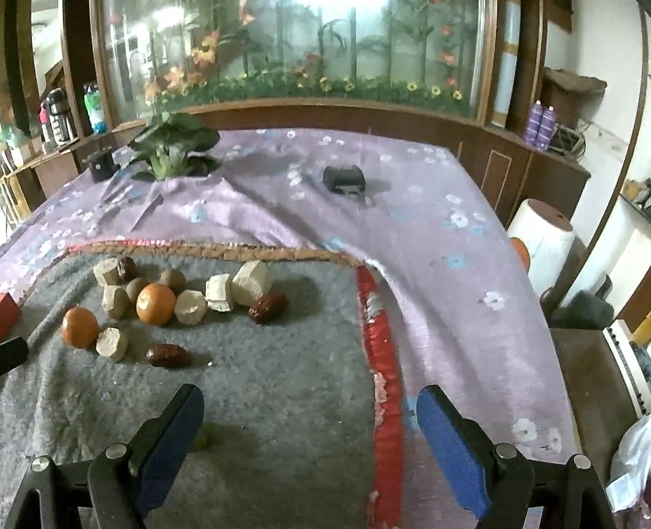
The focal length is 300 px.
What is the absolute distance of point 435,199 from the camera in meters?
0.392

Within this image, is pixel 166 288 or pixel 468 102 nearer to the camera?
pixel 166 288

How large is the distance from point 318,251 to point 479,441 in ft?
0.702

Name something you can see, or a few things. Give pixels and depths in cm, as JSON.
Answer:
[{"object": "black pouch", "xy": [344, 177], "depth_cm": 38.5}, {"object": "date", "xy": [168, 355], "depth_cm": 17.8}, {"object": "white roll", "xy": [546, 240], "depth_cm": 91.1}]

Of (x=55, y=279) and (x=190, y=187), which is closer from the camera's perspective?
(x=55, y=279)

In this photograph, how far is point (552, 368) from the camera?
0.188m

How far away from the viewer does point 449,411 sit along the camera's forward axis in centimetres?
8.5

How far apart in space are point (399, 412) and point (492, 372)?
0.085m

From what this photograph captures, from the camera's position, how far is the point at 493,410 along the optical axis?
0.165 meters

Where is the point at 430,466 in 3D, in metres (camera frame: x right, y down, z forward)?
(0.064, 0.113, 0.137)

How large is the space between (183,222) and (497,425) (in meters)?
0.368

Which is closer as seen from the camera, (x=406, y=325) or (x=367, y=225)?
(x=406, y=325)

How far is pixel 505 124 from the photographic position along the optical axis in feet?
4.137

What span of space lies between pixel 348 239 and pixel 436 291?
0.106 meters

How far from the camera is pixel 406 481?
0.131 meters

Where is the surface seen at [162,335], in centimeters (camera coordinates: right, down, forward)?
(-12.7, 5.2, 20.3)

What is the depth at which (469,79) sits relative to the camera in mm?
1088

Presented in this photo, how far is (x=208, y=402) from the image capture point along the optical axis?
165 millimetres
